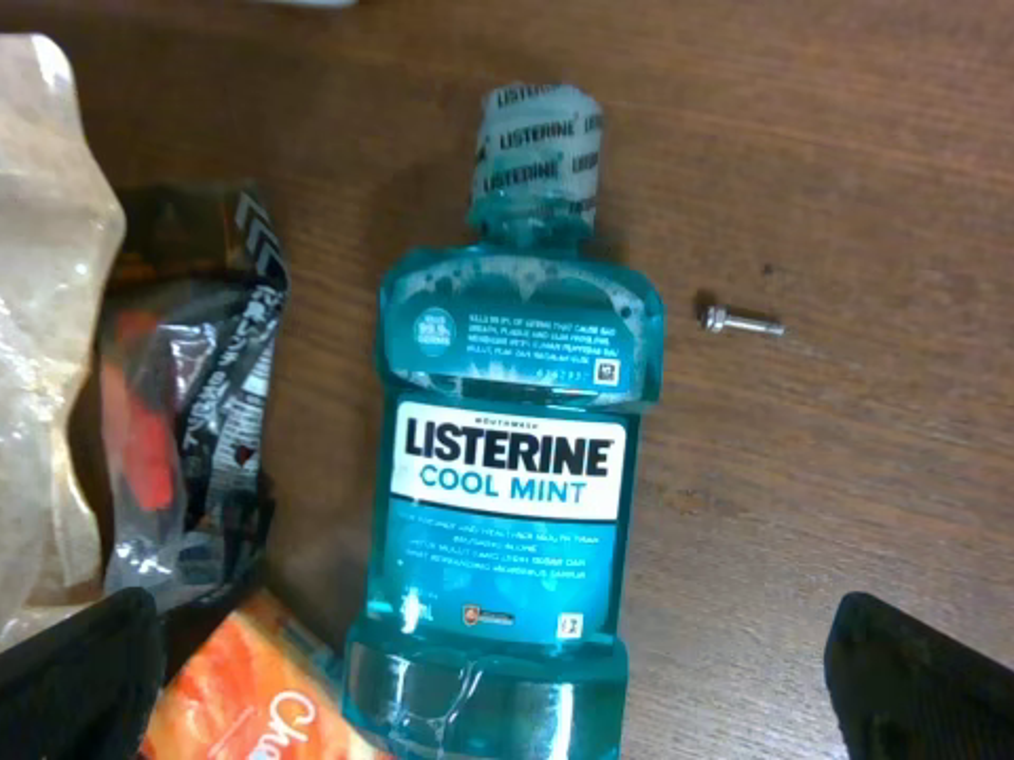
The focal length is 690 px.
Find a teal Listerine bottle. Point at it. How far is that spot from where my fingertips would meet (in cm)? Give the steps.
Where the fingertips would meet: at (486, 629), depth ≈ 9.5 cm
Teal Listerine bottle: at (520, 328), depth ≈ 16.3 cm
Forward = object depth - fingertip depth = 16.3 - 9.5 = 6.8 cm
Right of the fingertips ≈ 0.8 cm
Down from the fingertips ≈ -4.7 cm
Total distance = √(forward² + right² + down²) = √(6.8² + 0.8² + (-4.7)²) = 8.3 cm
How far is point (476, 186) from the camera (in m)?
0.18
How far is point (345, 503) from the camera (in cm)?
21.3
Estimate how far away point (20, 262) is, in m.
0.19
